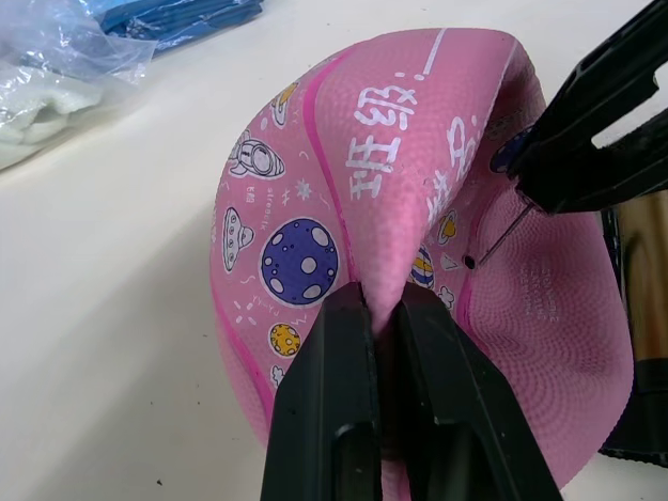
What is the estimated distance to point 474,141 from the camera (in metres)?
0.10

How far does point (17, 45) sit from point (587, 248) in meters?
0.44

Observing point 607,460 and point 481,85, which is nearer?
point 481,85

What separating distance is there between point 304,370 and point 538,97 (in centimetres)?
13.1

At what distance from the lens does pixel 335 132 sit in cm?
9.2

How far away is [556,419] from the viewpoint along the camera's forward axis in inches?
4.39

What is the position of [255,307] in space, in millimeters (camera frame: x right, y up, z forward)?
(-24, -17, 129)

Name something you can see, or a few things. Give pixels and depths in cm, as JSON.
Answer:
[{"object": "ball", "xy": [346, 199], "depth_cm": 8.9}]

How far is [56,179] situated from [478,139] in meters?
0.35

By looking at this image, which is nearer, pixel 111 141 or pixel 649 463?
pixel 649 463

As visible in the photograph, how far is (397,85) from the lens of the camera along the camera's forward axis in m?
0.09

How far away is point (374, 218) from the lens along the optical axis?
3.17 inches

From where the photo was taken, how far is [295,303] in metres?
0.12

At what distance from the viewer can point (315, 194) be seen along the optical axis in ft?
0.37

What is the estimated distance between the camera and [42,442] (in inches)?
8.47

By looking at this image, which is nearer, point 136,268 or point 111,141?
point 136,268

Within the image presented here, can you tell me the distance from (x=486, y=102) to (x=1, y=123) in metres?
0.35

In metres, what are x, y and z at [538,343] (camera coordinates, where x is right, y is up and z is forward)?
(0.065, -0.030, 0.133)
